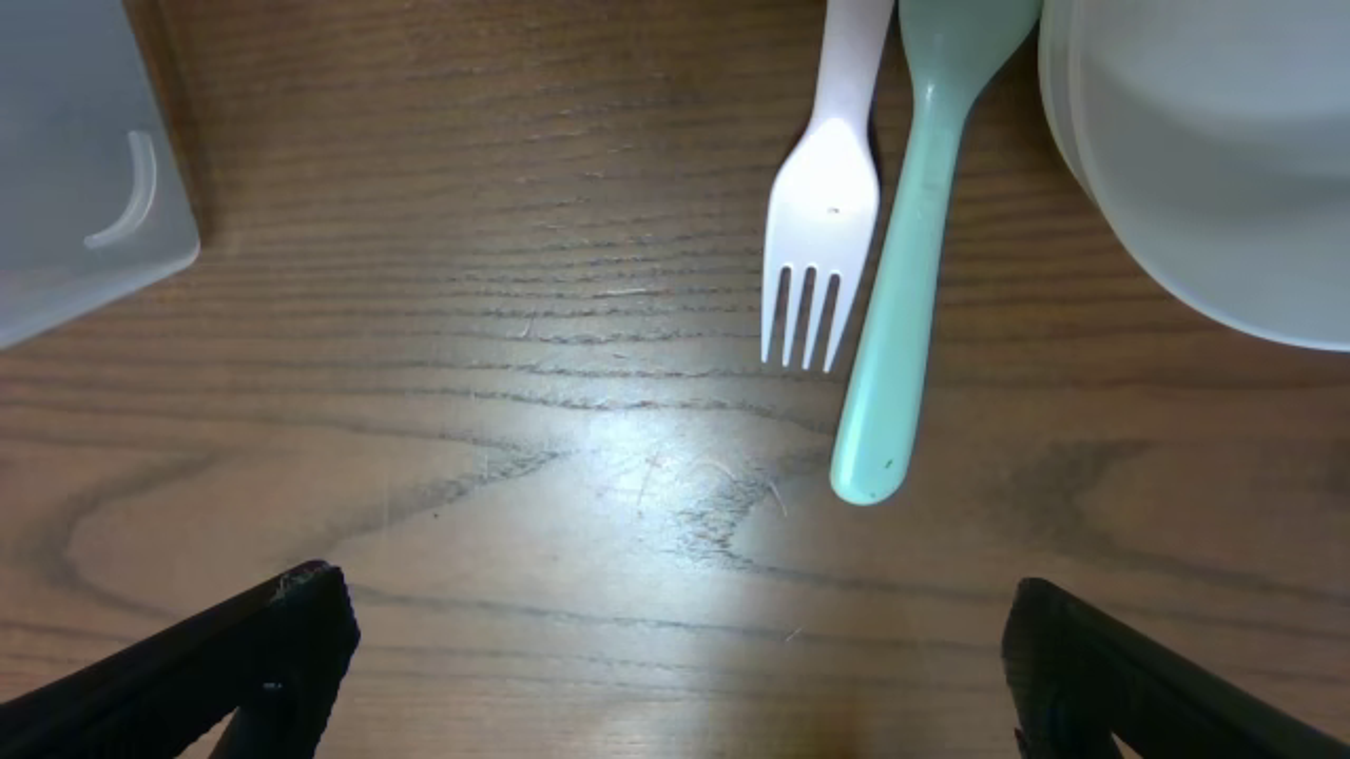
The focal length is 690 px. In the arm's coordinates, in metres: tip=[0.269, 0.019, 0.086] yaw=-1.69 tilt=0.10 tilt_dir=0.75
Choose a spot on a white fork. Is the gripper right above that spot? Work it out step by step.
White fork: at (827, 190)
Where the gripper would land: (697, 375)
Error right in the picture ≈ 0.029 m
Error up in the picture ≈ 0.050 m
Picture right, in the arm's axes = (cos(yaw), sin(yaw)) = (cos(-1.69), sin(-1.69)) = (-0.119, -0.993)
Picture up, in the arm's axes = (-sin(yaw), cos(yaw)) = (0.993, -0.119)
Move = error right * picture right + error up * picture up = 0.029 * (-0.119, -0.993) + 0.050 * (0.993, -0.119) = (0.046, -0.035) m
New position = tip + move = (0.269, 0.019) + (0.046, -0.035) = (0.315, -0.016) m
Length of the move = sqrt(0.046^2 + (-0.035)^2) = 0.058 m
Lined up (within 0.02 m)? 0.058 >= 0.02, so no
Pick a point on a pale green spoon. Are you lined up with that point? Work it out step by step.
Pale green spoon: at (962, 34)
Where the gripper would land: (697, 375)
Error right in the picture ≈ 0.056 m
Error up in the picture ≈ 0.083 m
Picture right, in the arm's axes = (cos(yaw), sin(yaw)) = (cos(-1.69), sin(-1.69)) = (-0.119, -0.993)
Picture up, in the arm's axes = (-sin(yaw), cos(yaw)) = (0.993, -0.119)
Move = error right * picture right + error up * picture up = 0.056 * (-0.119, -0.993) + 0.083 * (0.993, -0.119) = (0.076, -0.065) m
New position = tip + move = (0.269, 0.019) + (0.076, -0.065) = (0.345, -0.046) m
Length of the move = sqrt(0.076^2 + (-0.065)^2) = 0.100 m
Lined up (within 0.02 m)? 0.100 >= 0.02, so no
